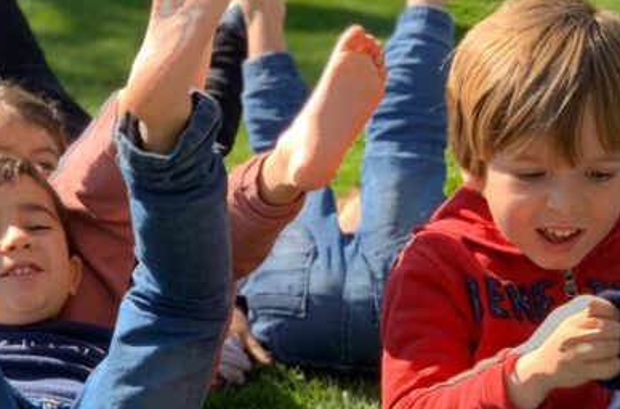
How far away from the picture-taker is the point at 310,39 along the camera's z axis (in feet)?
24.7

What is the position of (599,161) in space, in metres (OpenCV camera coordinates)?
(0.48, -0.07, 2.77)

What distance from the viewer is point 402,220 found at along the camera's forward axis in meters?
3.97

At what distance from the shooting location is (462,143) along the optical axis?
2.90 m

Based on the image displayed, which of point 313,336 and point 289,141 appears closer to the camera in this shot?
point 289,141

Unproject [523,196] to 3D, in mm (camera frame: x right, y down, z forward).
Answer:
(353, -14, 2763)

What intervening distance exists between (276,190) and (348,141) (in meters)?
0.20

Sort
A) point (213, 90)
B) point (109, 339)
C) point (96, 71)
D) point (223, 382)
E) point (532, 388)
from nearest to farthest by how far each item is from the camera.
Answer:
point (532, 388), point (109, 339), point (223, 382), point (213, 90), point (96, 71)

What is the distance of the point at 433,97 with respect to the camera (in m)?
4.09

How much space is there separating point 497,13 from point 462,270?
467 mm

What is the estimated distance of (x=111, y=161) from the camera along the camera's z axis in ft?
10.7

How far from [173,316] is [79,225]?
29.2 inches

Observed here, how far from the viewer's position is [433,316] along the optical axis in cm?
281

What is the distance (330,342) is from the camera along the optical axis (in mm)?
3919

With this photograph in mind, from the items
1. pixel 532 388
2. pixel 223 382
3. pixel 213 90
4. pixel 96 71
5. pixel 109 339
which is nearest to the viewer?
pixel 532 388

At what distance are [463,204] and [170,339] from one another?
2.04 ft

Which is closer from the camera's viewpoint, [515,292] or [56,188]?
[515,292]

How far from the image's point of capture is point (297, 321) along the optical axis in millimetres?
3930

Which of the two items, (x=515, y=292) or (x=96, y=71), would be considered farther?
(x=96, y=71)

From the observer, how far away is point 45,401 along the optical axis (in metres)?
2.87

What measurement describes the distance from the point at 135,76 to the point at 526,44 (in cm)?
71

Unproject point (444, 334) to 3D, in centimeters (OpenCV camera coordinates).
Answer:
(23, 22, 280)

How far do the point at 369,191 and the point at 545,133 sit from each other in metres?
1.36
